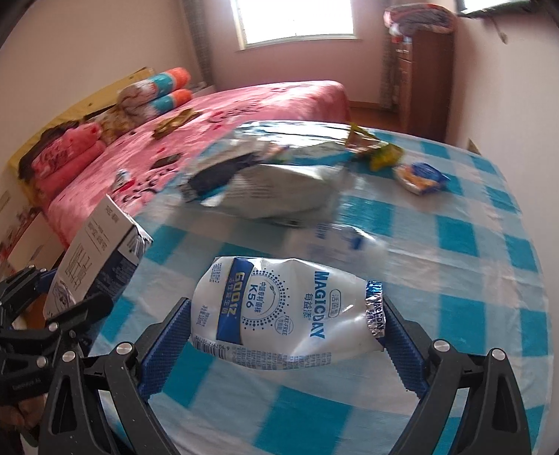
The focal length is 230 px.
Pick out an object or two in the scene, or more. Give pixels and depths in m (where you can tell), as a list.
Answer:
- clear bottle [344,243]
- carton [95,254]: 0.122 m
- yellow wrapper [381,150]: 0.293 m
- small blue packet [422,176]: 0.265 m
- crushed white plastic bottle [288,336]: 0.089 m
- table [452,243]: 0.201 m

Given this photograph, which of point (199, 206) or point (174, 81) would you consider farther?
point (174, 81)

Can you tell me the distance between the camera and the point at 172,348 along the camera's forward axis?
80 millimetres

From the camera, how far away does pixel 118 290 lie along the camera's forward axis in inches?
4.98

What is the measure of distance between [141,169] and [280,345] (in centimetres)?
93.6

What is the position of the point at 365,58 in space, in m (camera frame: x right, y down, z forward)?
(0.914, -1.867, 1.880)

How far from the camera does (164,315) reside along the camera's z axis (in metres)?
0.191

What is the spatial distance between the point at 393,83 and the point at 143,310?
271.0 cm

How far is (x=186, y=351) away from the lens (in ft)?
0.541

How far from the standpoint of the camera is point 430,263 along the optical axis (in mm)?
191

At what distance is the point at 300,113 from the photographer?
2.958ft

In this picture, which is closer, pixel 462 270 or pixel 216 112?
pixel 462 270

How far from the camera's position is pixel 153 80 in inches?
59.95

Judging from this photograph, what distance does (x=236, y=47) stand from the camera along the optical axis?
7.369ft

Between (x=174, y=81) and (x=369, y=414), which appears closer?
(x=369, y=414)

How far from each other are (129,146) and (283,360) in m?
1.544

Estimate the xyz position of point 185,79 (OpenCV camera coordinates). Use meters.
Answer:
(-0.967, -1.507, 1.834)
